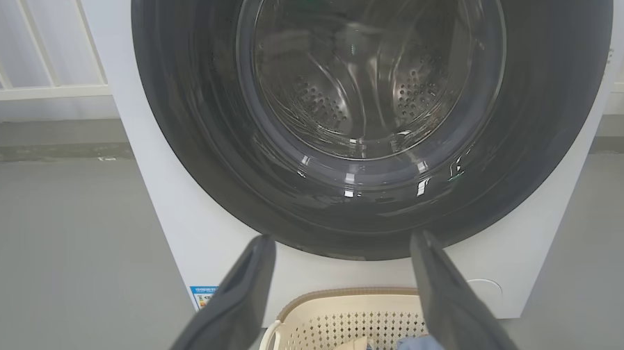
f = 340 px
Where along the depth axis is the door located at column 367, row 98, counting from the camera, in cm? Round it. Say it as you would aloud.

Forty-five centimetres

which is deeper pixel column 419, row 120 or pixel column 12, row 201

Pixel column 12, row 201

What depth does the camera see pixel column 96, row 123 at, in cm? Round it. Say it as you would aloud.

One hundred thirty-four centimetres

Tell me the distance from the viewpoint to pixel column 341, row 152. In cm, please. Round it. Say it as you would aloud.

Forty-seven centimetres

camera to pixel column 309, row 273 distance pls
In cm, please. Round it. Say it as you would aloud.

Fifty-four centimetres

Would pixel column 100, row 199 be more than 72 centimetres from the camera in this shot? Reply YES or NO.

YES

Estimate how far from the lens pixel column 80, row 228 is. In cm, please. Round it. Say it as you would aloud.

Ninety-six centimetres

